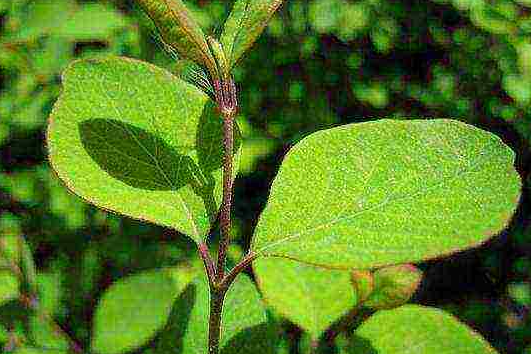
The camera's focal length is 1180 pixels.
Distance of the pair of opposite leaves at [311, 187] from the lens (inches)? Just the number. 8.0
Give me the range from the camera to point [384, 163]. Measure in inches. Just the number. 7.9
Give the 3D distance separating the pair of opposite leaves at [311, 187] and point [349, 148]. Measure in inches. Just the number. 0.4
